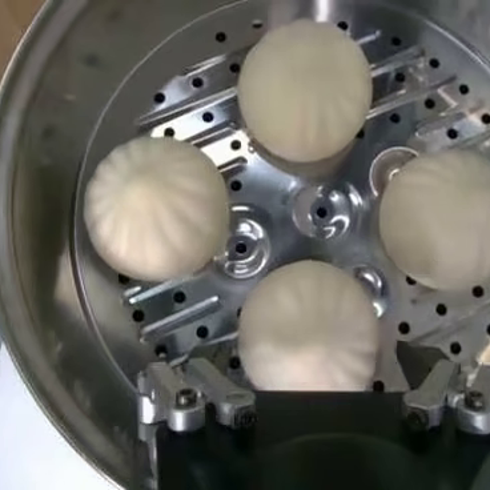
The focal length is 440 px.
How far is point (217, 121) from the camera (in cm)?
26.3
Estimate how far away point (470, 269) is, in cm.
22.7
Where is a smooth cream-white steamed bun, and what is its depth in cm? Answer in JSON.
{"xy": [452, 207], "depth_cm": 21.9}
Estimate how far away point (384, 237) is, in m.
0.247
